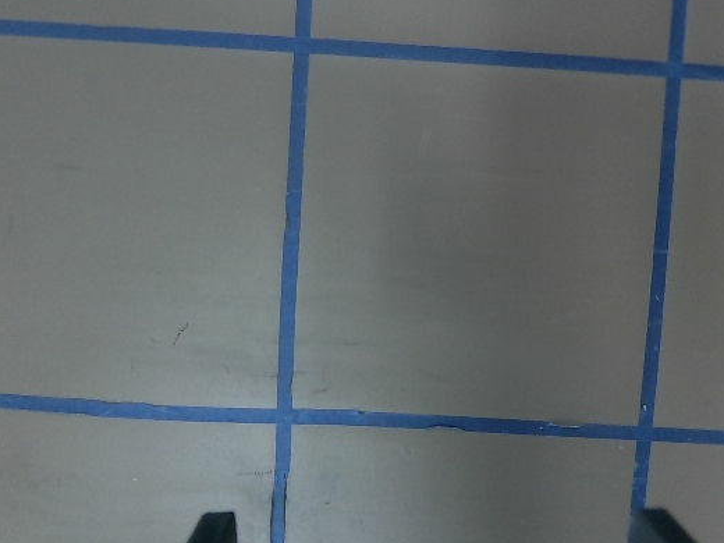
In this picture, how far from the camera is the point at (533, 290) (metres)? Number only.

0.423

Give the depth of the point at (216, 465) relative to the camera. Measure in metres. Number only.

0.429

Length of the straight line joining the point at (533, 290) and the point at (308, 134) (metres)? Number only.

0.180

